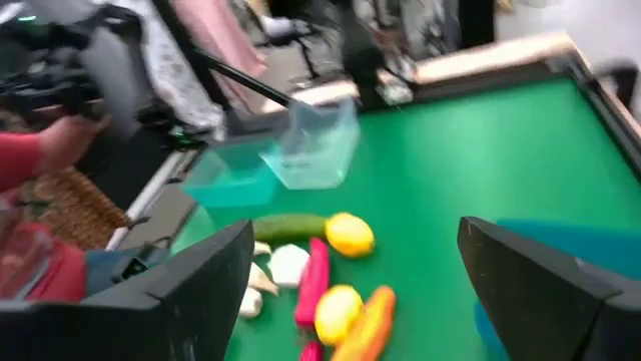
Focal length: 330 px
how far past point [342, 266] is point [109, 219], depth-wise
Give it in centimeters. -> 167.5
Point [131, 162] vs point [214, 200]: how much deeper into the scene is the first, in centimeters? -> 190.1
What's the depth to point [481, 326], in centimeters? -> 34.2
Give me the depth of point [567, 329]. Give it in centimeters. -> 6.5
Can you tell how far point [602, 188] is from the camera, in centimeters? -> 42.1
